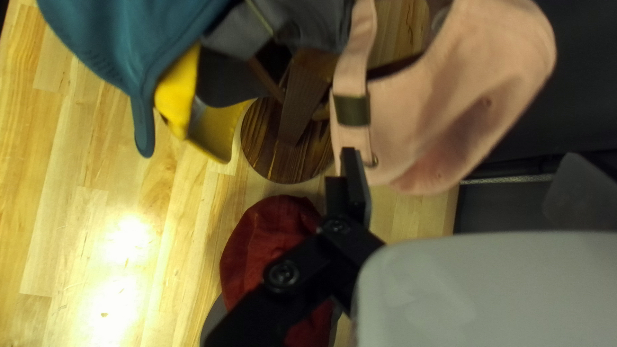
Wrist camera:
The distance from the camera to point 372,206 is 58.0 cm.
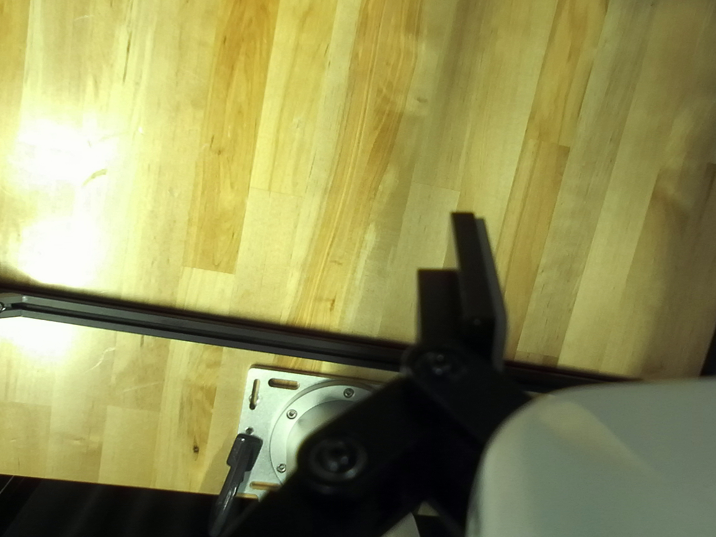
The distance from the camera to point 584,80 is 57.9 cm.
